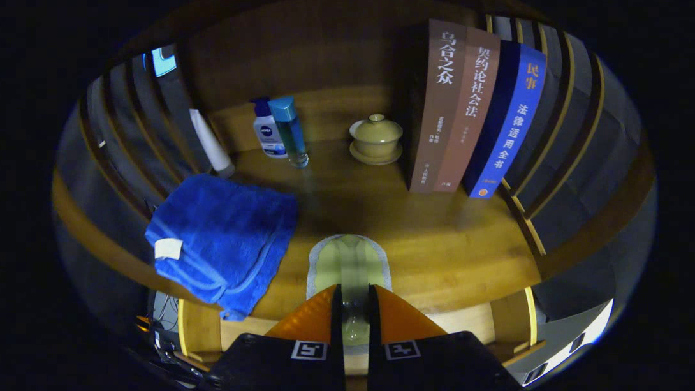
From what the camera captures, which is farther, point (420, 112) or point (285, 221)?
point (285, 221)

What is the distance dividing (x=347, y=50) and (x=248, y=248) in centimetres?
34.4

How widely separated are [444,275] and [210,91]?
0.509m

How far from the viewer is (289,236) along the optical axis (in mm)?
254

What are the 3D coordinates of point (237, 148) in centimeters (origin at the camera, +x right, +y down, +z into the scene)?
(-24.6, -12.1, 41.0)

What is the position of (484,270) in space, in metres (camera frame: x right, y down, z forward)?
(0.168, 0.104, 0.200)

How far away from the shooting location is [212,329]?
0.742 feet

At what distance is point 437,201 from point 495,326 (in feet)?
0.915

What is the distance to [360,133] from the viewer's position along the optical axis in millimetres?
309

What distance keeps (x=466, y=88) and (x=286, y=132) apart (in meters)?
0.251

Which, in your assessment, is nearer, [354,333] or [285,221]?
[354,333]

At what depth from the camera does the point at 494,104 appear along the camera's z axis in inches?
6.71

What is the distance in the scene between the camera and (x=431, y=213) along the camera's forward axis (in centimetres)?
26.8

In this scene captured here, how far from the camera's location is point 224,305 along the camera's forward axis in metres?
0.170

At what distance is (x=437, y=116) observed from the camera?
192 millimetres

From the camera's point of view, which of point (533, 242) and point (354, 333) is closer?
point (354, 333)

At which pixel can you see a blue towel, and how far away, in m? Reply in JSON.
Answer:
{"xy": [222, 240], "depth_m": 0.194}

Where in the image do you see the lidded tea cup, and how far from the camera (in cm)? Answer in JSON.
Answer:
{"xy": [376, 138], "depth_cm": 29.6}

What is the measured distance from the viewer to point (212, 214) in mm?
213

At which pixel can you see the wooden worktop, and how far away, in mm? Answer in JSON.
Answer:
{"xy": [454, 247], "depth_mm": 229}
